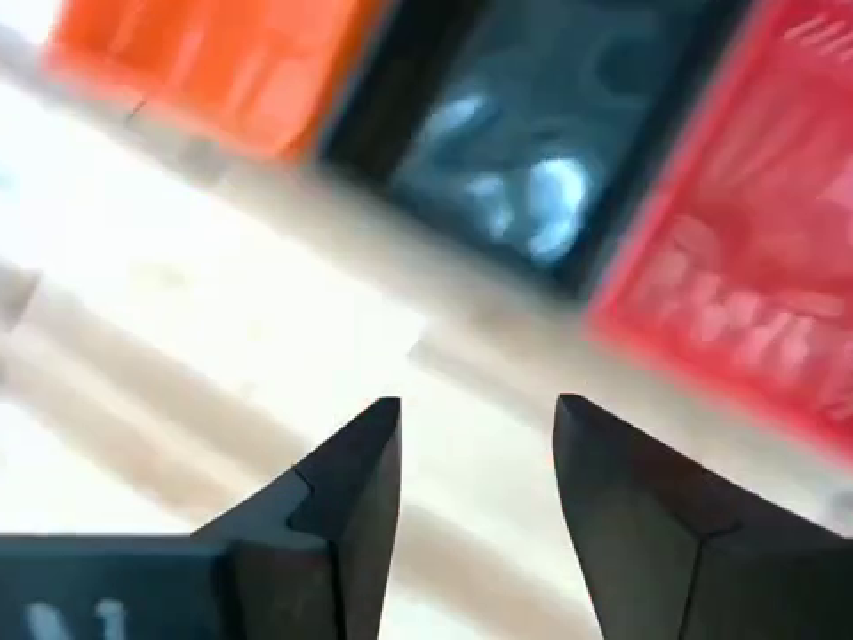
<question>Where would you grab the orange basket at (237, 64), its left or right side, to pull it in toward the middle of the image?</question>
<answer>right</answer>
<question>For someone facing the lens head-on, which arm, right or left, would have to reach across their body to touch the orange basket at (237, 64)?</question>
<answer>left</answer>
